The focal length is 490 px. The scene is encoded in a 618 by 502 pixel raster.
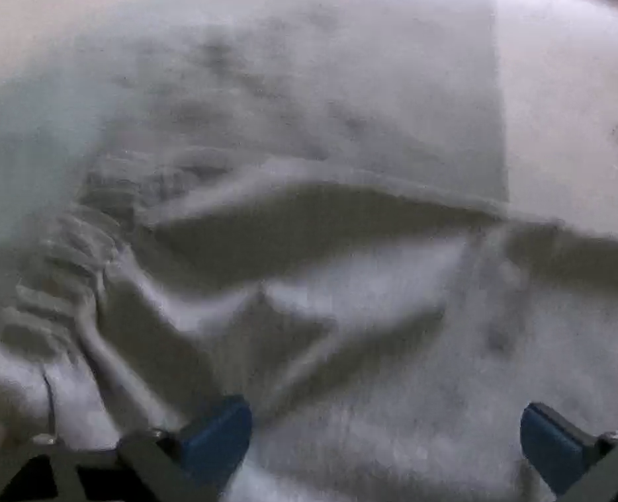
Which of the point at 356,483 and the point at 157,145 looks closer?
the point at 356,483

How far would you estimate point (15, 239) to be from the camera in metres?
0.216

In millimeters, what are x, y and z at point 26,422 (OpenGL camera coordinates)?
(-87, -48, -123)

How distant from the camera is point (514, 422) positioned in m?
0.152

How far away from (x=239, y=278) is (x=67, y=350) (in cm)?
7.3

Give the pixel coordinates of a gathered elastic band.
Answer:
(60, 276)

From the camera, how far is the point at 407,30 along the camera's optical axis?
0.481m

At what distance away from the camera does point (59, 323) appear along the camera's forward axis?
149 mm

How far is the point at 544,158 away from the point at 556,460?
24.3cm

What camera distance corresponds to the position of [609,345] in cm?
17.7

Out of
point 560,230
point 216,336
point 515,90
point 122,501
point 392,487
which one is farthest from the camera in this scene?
point 515,90

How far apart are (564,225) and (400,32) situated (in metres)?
0.332

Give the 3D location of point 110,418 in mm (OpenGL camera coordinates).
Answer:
(-64, -51, -139)

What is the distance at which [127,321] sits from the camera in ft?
0.520

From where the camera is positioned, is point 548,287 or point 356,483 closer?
point 356,483

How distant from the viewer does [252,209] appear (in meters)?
0.203

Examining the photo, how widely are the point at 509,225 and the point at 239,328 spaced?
133 mm

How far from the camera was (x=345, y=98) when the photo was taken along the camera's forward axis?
330mm
